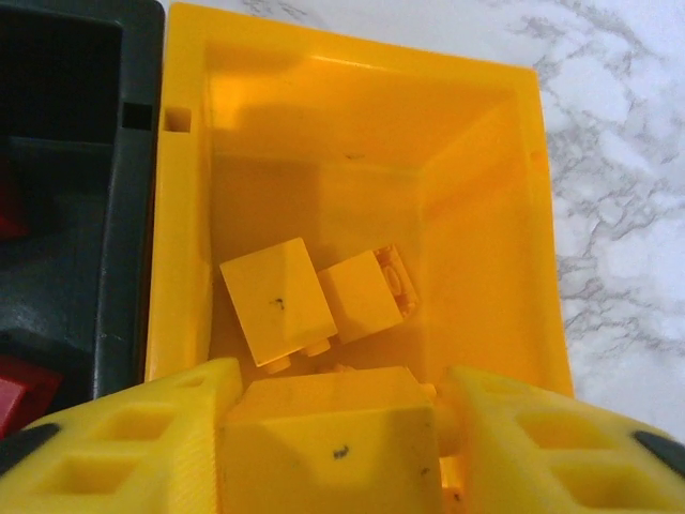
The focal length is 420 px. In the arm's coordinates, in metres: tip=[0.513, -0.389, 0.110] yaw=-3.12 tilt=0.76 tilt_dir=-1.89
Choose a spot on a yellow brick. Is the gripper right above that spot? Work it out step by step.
Yellow brick: pixel (322, 411)
Where the gripper would land: (345, 385)
Gap right in the image ≈ -0.010 m
Gap up in the image ≈ -0.002 m
Image right, in the arm's axes = (cos(yaw), sin(yaw)) = (cos(-3.12), sin(-3.12)) = (-1.000, -0.022)
Image up, in the arm's axes = (-sin(yaw), cos(yaw)) = (0.022, -1.000)
Move = gap right · image right + gap up · image up = -0.010 · (-1.000, -0.022) + (-0.002) · (0.022, -1.000) = (0.010, 0.002) m
Goal = tip + move = (0.513, -0.389) + (0.010, 0.002) = (0.523, -0.387) m
Distance to move = √(0.010² + 0.002²) = 0.010 m
Lined up (within 0.02 m)? 0.010 < 0.02, so yes
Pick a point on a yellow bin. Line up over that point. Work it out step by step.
Yellow bin: pixel (180, 269)
Where the gripper would land: (345, 385)
Gap right in the image ≈ -0.038 m
Gap up in the image ≈ 0.027 m
Image right, in the arm's axes = (cos(yaw), sin(yaw)) = (cos(-3.12), sin(-3.12)) = (-1.000, -0.022)
Image up, in the arm's axes = (-sin(yaw), cos(yaw)) = (0.022, -1.000)
Move = gap right · image right + gap up · image up = -0.038 · (-1.000, -0.022) + 0.027 · (0.022, -1.000) = (0.039, -0.026) m
Goal = tip + move = (0.513, -0.389) + (0.039, -0.026) = (0.552, -0.415) m
Distance to move = √(0.039² + (-0.026)²) = 0.047 m
Already lined up (within 0.02 m)? 0.047 ≥ 0.02, so no
